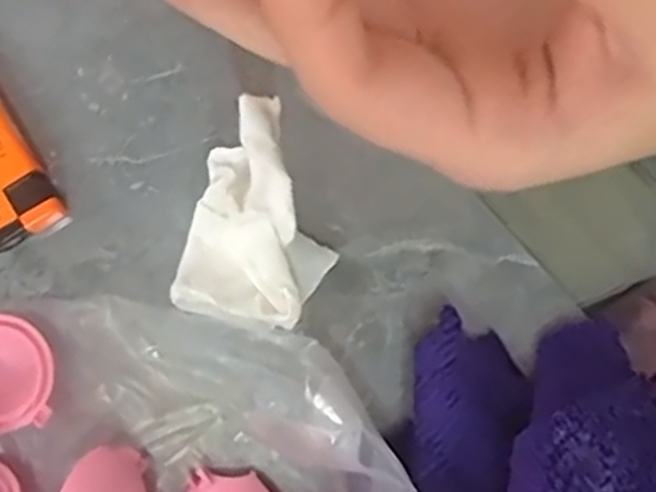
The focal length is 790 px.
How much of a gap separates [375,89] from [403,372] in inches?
3.83

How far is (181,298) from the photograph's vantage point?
0.21 metres

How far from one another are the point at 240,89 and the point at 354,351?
7.8cm

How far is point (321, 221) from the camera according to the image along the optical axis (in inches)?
8.64

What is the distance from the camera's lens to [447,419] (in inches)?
8.16

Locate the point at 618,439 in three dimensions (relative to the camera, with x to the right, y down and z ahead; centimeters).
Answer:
(6.4, 4.4, 20.5)

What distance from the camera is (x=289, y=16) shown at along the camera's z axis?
0.13 m

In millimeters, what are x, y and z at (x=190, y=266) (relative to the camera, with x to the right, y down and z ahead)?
(-37, 5, 209)

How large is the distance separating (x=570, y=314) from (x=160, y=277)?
0.11 metres

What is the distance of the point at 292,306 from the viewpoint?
8.15 inches

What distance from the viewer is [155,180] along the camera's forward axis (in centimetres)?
21.5

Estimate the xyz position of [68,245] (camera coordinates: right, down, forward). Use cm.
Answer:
(-7.2, 0.0, 21.2)

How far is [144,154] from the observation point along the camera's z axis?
21.5 cm

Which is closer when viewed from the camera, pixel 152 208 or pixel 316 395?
pixel 316 395

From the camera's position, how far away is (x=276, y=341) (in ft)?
0.68

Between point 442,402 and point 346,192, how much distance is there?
0.06 meters

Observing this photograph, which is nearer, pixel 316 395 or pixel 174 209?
pixel 316 395

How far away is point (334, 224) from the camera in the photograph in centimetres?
22.0

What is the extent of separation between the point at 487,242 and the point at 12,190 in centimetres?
12.7

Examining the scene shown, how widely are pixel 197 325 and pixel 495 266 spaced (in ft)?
0.26
